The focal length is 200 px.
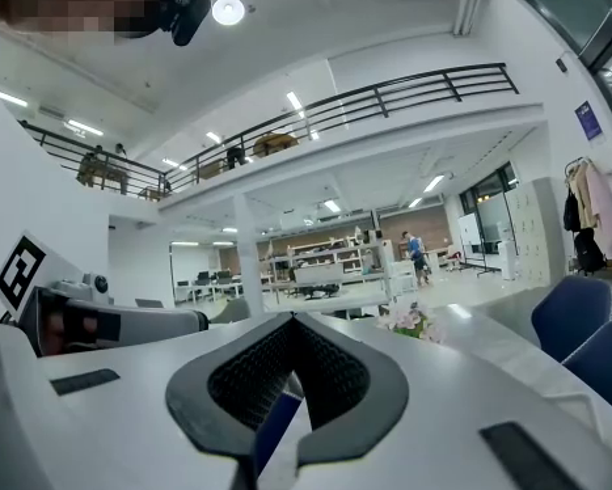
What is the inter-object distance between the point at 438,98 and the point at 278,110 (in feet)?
13.239

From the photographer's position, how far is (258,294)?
3.086 meters

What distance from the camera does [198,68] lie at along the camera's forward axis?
2.774 m

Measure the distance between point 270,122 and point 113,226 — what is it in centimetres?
466.2

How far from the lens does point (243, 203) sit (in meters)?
3.215

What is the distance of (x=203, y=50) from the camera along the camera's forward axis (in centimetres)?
242.5

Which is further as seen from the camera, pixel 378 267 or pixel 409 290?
pixel 409 290

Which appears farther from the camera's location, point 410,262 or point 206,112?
point 410,262

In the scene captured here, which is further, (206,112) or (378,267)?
(206,112)

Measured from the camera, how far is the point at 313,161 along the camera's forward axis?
276.3 cm

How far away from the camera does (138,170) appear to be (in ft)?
12.449

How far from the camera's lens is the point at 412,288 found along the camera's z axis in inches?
187.13

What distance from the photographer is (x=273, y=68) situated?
306.3 centimetres

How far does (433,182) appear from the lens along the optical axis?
4.169 m

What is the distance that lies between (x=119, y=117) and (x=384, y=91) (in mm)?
6383

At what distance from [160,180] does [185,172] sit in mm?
774

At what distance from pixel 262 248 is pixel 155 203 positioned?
2993 mm

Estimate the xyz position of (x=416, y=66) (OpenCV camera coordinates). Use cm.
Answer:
(203.7, -308.5, 246.3)

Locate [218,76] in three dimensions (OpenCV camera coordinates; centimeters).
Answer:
(-180.8, -346.7, 302.4)

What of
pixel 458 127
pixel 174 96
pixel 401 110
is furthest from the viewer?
pixel 174 96

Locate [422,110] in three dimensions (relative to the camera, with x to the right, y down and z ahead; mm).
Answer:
(1671, -1816, 2193)

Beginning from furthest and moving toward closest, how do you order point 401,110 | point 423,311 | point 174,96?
point 174,96
point 401,110
point 423,311

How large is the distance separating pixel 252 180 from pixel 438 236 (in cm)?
550.9
